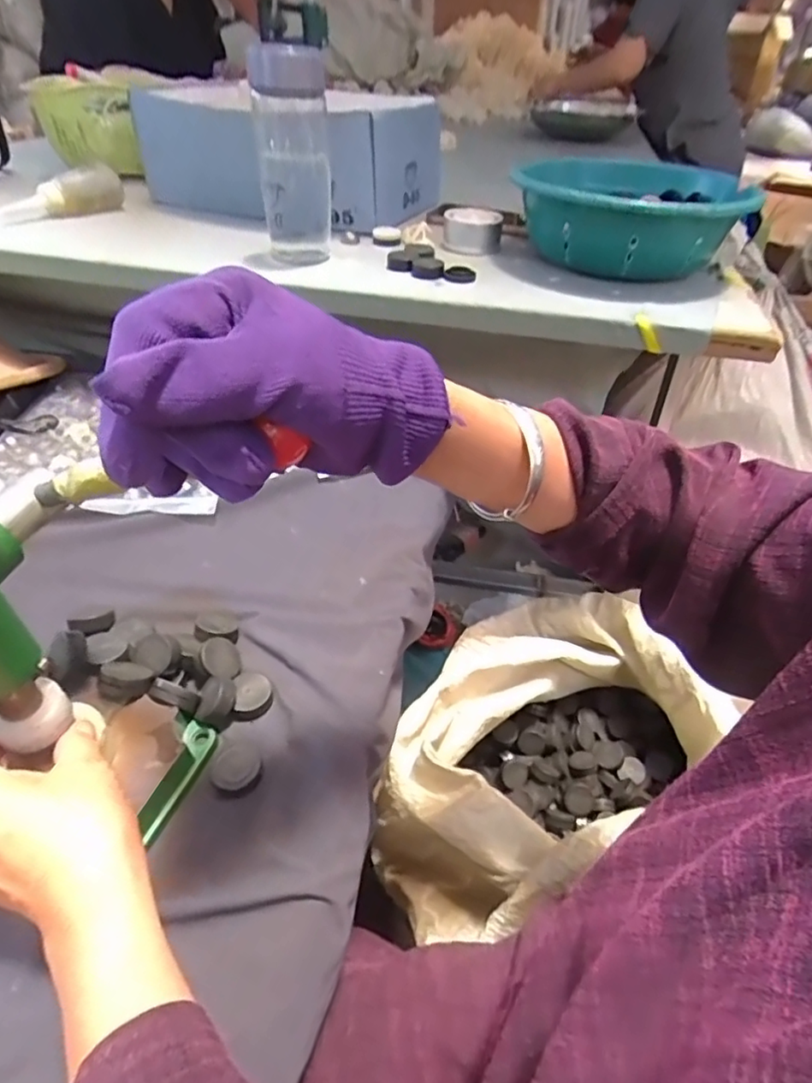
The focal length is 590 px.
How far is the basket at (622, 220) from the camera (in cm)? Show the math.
Edge pixels: (512, 180), (764, 198)
Physical size ≈ 27.8 cm
Size in the image = √((764 − 512)² + (198 − 180)²) = 253 px
Distance from the camera = focal length × physical size / size in the image = 590 × 27.8 / 253 = 64.8 cm
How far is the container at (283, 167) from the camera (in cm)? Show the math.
Edge pixels: (284, 43), (297, 265)
Physical size ≈ 22.0 cm
Size in the image = √((297 − 284)² + (265 − 43)²) = 222 px
Distance from the camera = focal length × physical size / size in the image = 590 × 22.0 / 222 = 58.5 cm
